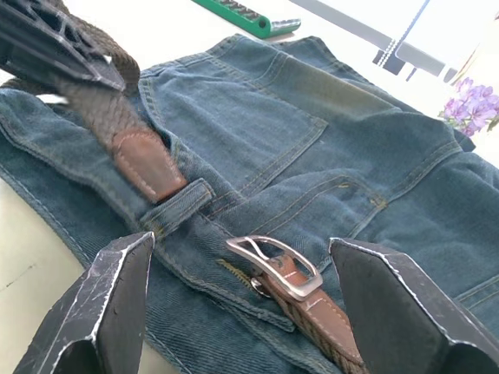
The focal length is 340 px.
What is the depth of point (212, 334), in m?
0.142
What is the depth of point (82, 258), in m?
0.149
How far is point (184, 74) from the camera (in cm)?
31.6
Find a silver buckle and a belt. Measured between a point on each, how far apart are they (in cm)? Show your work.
Silver buckle: pixel (299, 292), depth: about 15.4 cm
Belt: pixel (279, 279), depth: about 15.6 cm
Gap across the image: about 1.0 cm
Depth gap = 15.6 - 15.4 = 0.2 cm
Total distance = sqrt(gap across the image^2 + depth gap^2) = sqrt(1.0^2 + 0.2^2) = 1.0 cm
